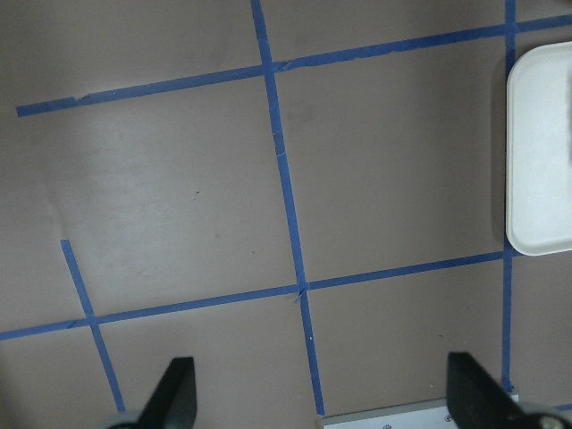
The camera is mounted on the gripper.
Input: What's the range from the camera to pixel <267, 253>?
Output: 46.3 cm
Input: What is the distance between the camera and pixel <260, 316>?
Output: 48.8 cm
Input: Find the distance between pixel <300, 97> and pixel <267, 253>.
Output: 17.2 cm
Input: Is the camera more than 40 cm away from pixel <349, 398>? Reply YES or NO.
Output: YES
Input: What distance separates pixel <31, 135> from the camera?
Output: 41.2 cm
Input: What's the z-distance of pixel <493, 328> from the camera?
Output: 50.7 cm
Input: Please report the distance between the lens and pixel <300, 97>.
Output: 41.3 cm
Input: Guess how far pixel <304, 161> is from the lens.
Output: 43.3 cm
